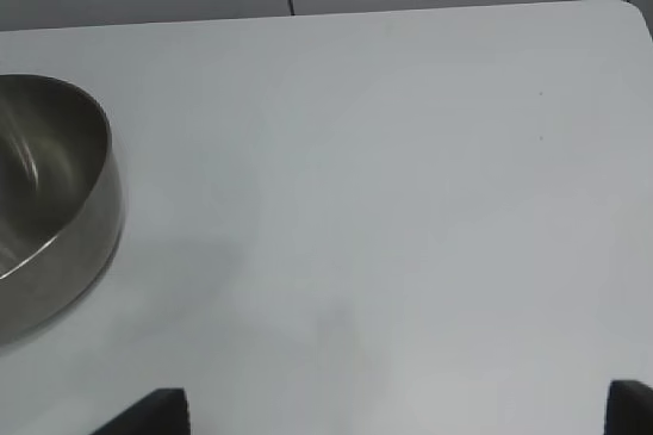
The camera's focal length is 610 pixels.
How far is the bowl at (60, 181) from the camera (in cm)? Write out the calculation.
True size ≈ 15.5 cm
Edge pixels: (61, 81), (61, 309)
Size in pixels = 309 − 81 = 228 px
Distance = focal length × true size / size in pixels = 610 × 15.5 / 228 = 41.5 cm
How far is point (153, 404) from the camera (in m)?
0.108
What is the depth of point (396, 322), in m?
0.379
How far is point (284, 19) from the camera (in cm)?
60.5
